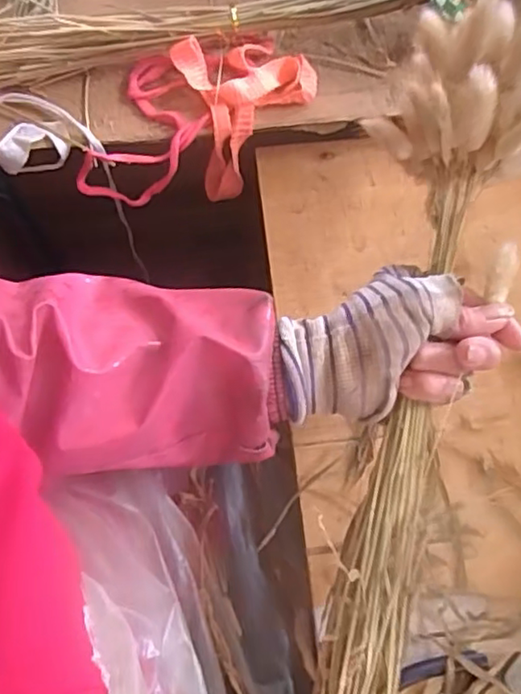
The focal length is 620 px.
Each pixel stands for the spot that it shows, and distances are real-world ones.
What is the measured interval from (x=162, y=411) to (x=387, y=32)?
0.347m

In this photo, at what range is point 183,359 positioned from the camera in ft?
1.049

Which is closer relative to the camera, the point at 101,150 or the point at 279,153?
the point at 101,150

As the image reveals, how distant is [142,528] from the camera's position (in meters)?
0.383

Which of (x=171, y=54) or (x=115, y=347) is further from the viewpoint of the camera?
(x=171, y=54)

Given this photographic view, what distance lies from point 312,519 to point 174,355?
0.162 metres

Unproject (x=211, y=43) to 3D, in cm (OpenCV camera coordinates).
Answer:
(-3.9, -23.1, 45.1)

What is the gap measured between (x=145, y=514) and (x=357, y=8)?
385 millimetres

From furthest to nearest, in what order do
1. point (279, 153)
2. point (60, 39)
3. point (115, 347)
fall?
point (279, 153), point (60, 39), point (115, 347)

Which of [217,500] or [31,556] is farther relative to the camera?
[217,500]

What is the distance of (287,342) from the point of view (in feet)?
1.123

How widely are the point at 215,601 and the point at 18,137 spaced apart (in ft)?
1.121

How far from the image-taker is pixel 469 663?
385 millimetres

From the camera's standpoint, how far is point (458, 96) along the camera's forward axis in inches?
13.69

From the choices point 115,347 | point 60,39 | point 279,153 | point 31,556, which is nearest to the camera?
point 31,556

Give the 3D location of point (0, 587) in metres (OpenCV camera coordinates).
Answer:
(-0.094, 0.085, 0.221)

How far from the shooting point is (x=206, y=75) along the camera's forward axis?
44.3 cm

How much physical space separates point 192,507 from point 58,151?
0.269 meters

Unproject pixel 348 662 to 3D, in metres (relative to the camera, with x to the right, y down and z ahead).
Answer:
(0.042, 0.157, 0.329)

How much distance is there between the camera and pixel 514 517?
1.377 ft

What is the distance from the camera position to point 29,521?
23.9cm

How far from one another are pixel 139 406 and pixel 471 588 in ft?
0.782

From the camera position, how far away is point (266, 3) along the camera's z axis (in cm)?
43.4
